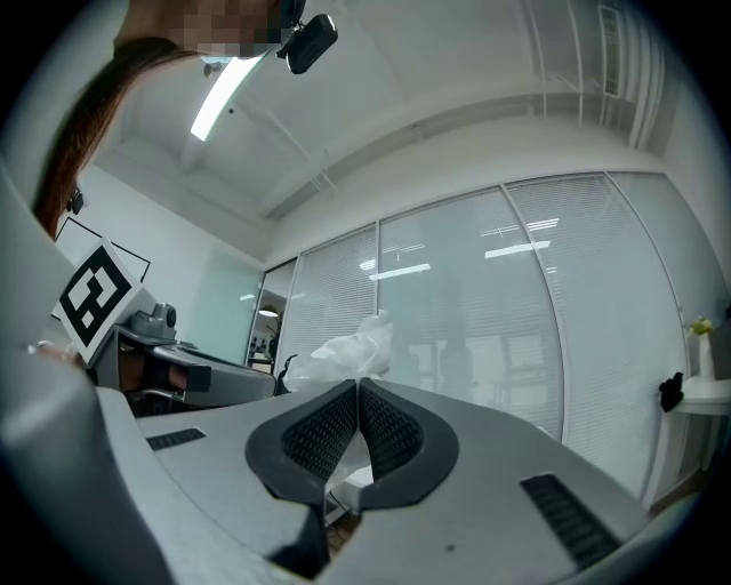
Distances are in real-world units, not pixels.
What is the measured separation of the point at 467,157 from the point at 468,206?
2.238 feet

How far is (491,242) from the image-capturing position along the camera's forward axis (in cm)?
93.6

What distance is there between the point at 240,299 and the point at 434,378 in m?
2.43

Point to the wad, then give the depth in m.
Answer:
(342, 349), 0.116 m

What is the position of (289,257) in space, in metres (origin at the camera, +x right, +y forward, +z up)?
(-0.974, 2.087, 0.436)

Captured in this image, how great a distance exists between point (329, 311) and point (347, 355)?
1356mm

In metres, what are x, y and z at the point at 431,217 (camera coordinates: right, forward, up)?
(0.514, 1.244, 0.580)

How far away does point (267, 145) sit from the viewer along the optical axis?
63.77 inches

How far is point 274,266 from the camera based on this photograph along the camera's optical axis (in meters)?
2.27

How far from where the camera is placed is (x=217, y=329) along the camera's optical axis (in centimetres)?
174.6

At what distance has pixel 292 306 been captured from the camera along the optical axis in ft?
5.64

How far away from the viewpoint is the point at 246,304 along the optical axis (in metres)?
2.10

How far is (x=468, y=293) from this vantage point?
921mm

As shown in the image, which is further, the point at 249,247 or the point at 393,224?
the point at 249,247

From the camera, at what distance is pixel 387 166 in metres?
1.77

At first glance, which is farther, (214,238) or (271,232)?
(271,232)

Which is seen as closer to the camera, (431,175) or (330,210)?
(431,175)

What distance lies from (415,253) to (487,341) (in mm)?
745
